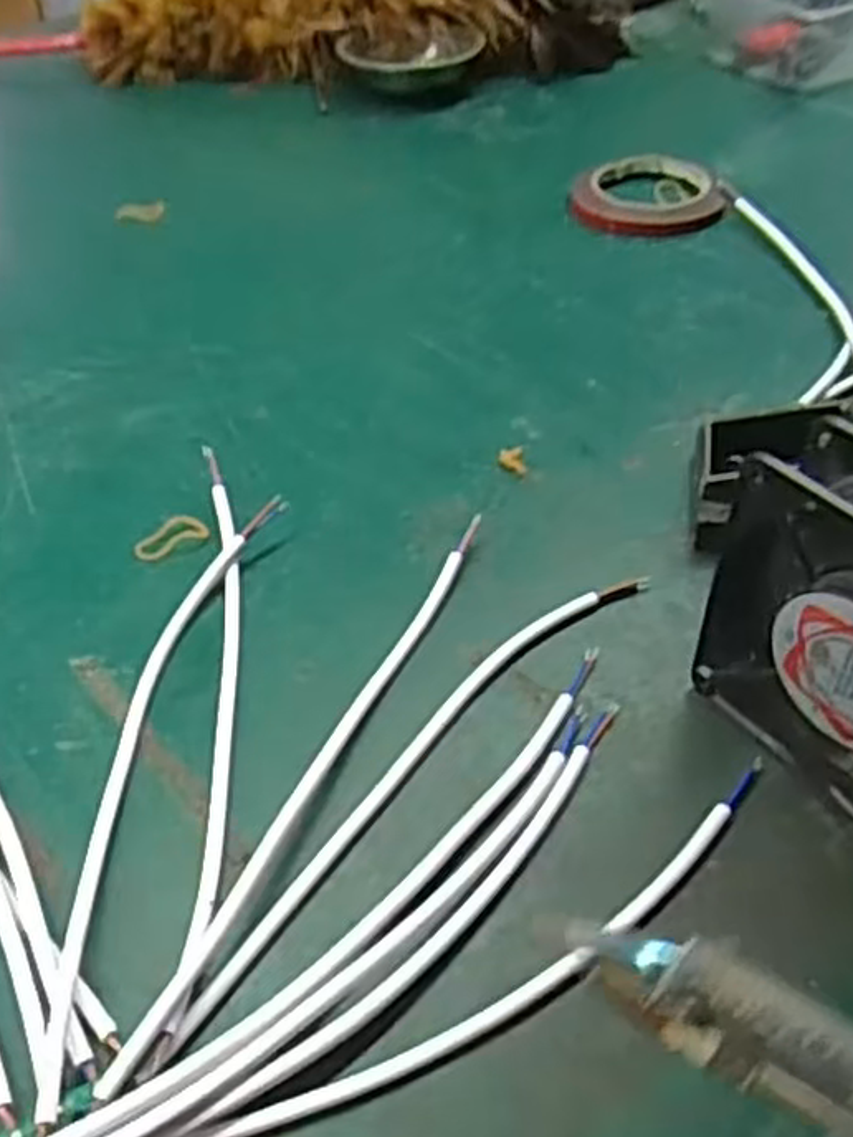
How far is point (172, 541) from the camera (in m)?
0.516
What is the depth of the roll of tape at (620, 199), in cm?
74.2
